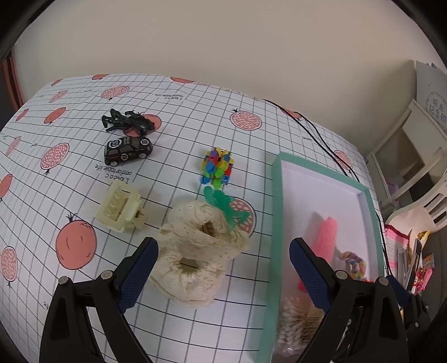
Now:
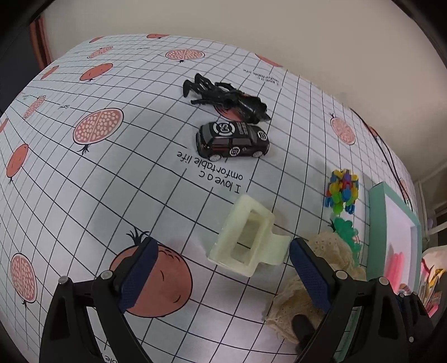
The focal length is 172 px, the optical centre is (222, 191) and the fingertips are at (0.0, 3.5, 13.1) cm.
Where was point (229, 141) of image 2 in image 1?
[118, 151]
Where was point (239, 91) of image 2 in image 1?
[136, 115]
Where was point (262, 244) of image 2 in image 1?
[126, 210]
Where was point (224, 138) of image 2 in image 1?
[114, 149]
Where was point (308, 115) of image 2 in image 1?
[204, 116]
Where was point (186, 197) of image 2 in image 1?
[97, 190]
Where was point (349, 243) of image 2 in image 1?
[224, 209]
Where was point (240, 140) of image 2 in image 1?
[124, 148]
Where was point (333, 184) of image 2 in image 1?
[202, 163]
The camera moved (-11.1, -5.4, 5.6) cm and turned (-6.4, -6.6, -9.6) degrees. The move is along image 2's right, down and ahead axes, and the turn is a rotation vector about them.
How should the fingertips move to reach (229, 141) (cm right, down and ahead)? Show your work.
Same point in image 1: (118, 151)
Lens distortion: too large to triangulate
Depth ≈ 14.5 cm
Right of the camera ≈ 0.6 cm
Down from the camera ≈ -4.4 cm
From the fingertips = (right, down, depth) - fingertips = (0.6, -4.4, 14.5) - (0.0, 3.5, 13.1) = (0.6, -7.9, 1.4) cm
Between the fingers? no
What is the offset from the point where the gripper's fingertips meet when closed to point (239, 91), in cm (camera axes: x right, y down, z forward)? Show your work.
Same point in image 1: (136, 115)
Lens distortion: too large to triangulate
Depth ≈ 17.5 cm
Right of the camera ≈ 2.0 cm
Down from the camera ≈ -11.6 cm
From the fingertips = (right, down, depth) - fingertips = (2.0, -11.6, 17.5) - (0.0, 3.5, 13.1) = (2.0, -15.1, 4.4) cm
Between the fingers? no
